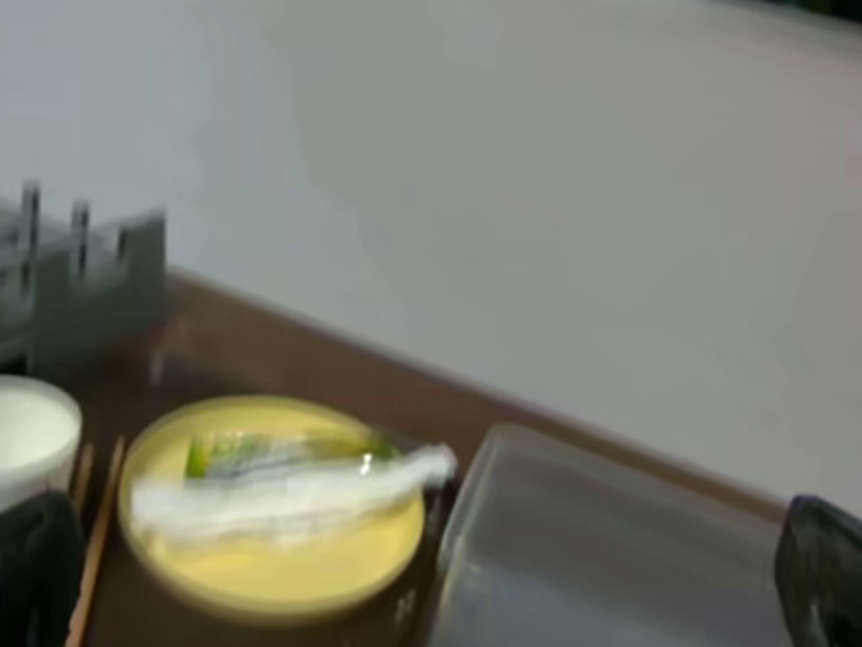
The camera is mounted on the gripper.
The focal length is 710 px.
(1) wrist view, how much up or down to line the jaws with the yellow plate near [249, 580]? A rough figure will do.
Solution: 9 in down
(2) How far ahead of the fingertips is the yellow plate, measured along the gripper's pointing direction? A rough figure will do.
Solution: approx. 8 in
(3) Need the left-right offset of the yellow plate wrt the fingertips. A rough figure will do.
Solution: 4 in to the left
